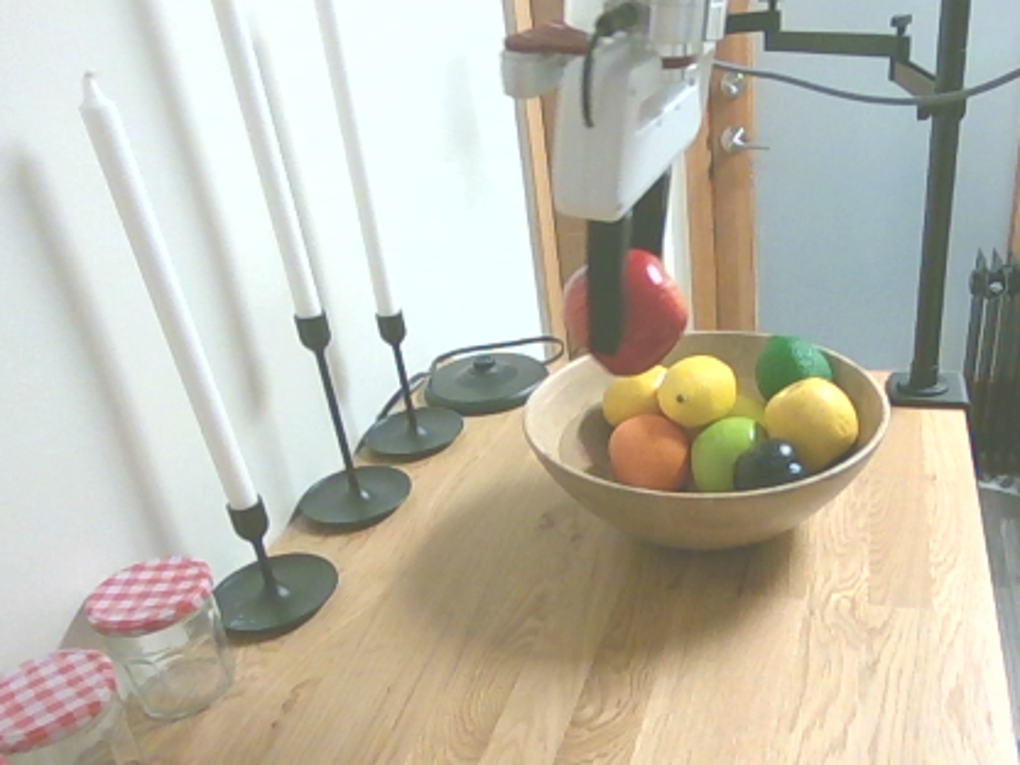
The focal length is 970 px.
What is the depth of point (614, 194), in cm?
48.6
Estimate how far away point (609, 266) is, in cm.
56.2
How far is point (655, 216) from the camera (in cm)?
62.4
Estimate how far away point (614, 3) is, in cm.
49.1
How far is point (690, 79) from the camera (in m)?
0.600
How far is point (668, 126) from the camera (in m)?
0.559
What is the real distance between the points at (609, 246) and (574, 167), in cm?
7.6
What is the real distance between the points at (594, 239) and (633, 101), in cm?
9.3
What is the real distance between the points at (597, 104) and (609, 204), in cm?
4.8
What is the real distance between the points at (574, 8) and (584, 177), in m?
0.101
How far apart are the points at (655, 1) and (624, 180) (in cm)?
9.1
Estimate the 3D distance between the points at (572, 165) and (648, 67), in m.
0.066
